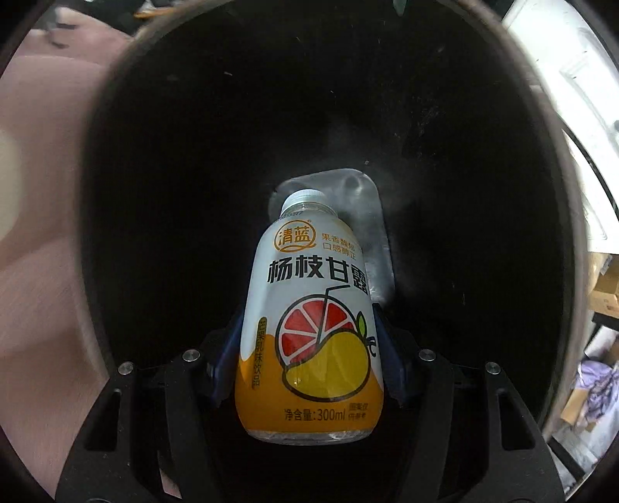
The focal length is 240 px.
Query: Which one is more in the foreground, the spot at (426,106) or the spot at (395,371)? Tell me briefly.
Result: Closer: the spot at (395,371)
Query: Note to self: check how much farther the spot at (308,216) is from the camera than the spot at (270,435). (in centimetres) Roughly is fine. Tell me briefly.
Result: 5 cm, approximately.
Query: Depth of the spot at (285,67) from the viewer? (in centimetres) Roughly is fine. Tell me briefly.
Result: Its depth is about 12 cm.
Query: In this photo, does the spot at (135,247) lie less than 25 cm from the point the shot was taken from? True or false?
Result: true
